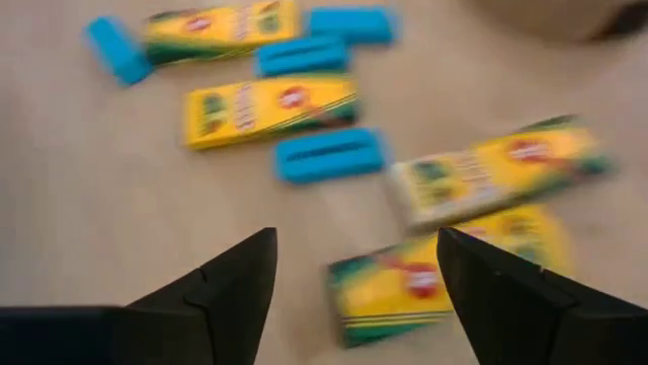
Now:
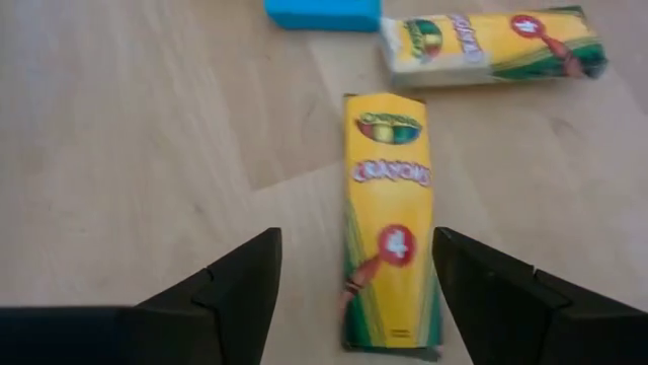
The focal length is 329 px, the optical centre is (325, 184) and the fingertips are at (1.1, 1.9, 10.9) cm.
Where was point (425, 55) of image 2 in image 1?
[439, 201]
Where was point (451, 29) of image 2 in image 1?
[456, 169]
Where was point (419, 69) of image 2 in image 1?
[435, 215]
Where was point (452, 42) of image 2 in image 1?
[460, 183]
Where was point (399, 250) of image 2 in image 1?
out of view
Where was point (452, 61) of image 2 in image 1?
[465, 202]
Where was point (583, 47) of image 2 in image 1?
[587, 160]
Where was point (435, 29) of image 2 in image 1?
[442, 172]
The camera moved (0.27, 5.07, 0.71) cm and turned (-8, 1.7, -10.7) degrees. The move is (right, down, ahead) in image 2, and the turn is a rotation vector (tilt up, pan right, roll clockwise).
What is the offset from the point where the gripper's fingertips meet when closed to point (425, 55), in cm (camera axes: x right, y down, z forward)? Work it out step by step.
In image 1: (439, 201)
Lens distortion: small
With the camera's turn undone = (439, 201) rotated by (8, -1.7, 10.7) degrees = (427, 175)
Disparity in y = 175 - 55 = 120 px
Pixels from centre = 175 - 184 = -9 px
Depth = (focal length · move down - pixels from centre · move ahead) / disparity = (329 · 5.07 - (-9) · 0.71) / 120 = (1668.03 - (-6.39)) / 120 = 1674.42 / 120 = 14.0 cm
Right of the camera = (x - centre x) · depth / focal length = (425 - 325) · 14.0 / 329 = 4.3 cm
Down from the camera = (y - centre y) · depth / focal length = (55 - 184) · 14.0 / 329 = -5.5 cm
Offset = (right, down, depth) - fingertips = (4.3, -5.5, 14.0) - (1.1, 1.9, 10.9) = (3.2, -7.4, 3.1) cm
Between the fingers? no
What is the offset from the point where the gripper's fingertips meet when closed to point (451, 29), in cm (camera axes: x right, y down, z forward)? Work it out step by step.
In image 1: (456, 169)
Lens distortion: small
With the camera's turn undone = (456, 169) rotated by (8, -1.7, 10.7) degrees = (451, 147)
Disparity in y = 147 - 29 = 118 px
Pixels from centre = 147 - 184 = -37 px
Depth = (focal length · move down - pixels from centre · move ahead) / disparity = (329 · 5.07 - (-37) · 0.71) / 118 = (1668.03 - (-26.27)) / 118 = 1694.3 / 118 = 14.4 cm
Right of the camera = (x - centre x) · depth / focal length = (451 - 325) · 14.4 / 329 = 5.5 cm
Down from the camera = (y - centre y) · depth / focal length = (29 - 184) · 14.4 / 329 = -6.8 cm
Offset = (right, down, depth) - fingertips = (5.5, -6.8, 14.4) - (1.1, 1.9, 10.9) = (4.4, -8.7, 3.5) cm
Between the fingers? no
